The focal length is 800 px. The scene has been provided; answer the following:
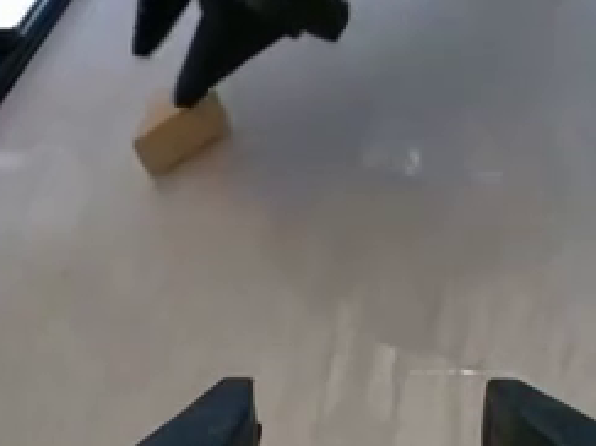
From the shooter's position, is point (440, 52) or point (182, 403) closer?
point (182, 403)

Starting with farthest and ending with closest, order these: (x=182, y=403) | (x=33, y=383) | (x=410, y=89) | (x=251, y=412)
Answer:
(x=410, y=89) → (x=33, y=383) → (x=182, y=403) → (x=251, y=412)

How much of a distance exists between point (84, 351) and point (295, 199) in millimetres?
137

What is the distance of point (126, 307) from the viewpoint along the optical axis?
412 mm

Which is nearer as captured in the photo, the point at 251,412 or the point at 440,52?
the point at 251,412

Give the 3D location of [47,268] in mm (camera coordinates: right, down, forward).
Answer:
(-145, 27, 454)

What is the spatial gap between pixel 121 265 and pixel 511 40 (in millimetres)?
260

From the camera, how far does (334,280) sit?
0.382 metres

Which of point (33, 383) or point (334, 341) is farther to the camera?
point (33, 383)

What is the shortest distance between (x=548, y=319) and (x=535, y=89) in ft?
0.513

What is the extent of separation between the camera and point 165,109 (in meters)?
0.480

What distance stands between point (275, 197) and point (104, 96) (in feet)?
0.648

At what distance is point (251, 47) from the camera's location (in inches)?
17.40

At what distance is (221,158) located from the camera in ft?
1.567

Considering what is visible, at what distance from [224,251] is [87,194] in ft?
0.401

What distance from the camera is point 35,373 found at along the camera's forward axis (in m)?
0.397

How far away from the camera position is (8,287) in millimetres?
451

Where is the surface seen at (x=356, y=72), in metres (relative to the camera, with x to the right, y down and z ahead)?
(0.036, -0.092, 0.501)

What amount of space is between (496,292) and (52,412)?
21.6 cm

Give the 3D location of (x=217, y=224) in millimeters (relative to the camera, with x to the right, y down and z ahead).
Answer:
(-45, 1, 437)

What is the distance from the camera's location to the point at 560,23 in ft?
1.553

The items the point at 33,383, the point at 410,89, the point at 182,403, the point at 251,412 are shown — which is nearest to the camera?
the point at 251,412

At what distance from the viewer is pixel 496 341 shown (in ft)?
1.090
